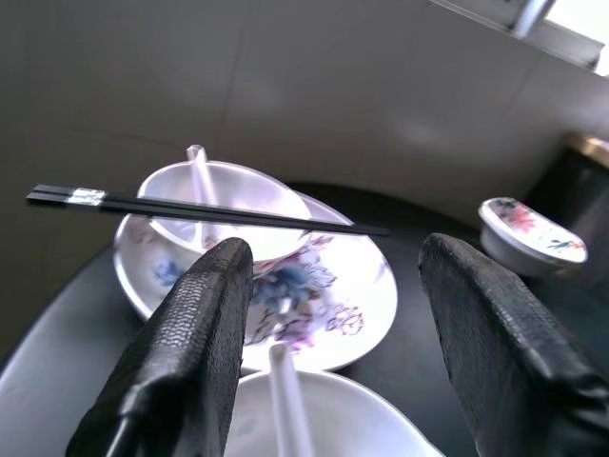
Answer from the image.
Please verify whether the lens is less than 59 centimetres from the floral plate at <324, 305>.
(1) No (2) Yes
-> 2
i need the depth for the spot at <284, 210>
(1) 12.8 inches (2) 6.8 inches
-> 1
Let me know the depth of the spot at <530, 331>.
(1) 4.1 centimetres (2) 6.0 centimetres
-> 2
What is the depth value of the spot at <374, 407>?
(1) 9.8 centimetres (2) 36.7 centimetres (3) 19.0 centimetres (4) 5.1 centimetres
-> 3
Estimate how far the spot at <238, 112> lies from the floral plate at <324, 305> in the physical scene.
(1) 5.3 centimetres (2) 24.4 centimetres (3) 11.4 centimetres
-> 2
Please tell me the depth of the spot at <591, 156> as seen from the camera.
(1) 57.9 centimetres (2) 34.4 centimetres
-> 1
